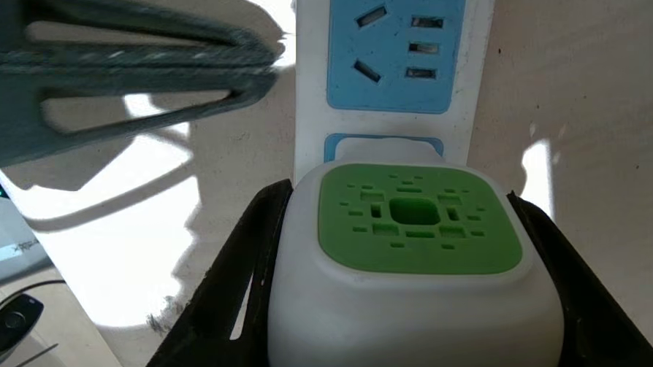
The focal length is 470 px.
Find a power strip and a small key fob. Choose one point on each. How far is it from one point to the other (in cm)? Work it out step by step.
Power strip: pixel (392, 11), depth ~ 14.2 cm
Small key fob: pixel (6, 327), depth ~ 36.4 cm
Difference across the image ~ 31.9 cm
Depth difference = 36.4 - 14.2 = 22.2 cm
Distance = sqrt(difference across the image**2 + depth difference**2) = sqrt(31.9**2 + 22.2**2) = 38.9 cm
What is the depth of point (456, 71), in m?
0.154
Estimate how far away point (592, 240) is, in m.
0.198
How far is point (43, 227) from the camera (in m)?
0.186
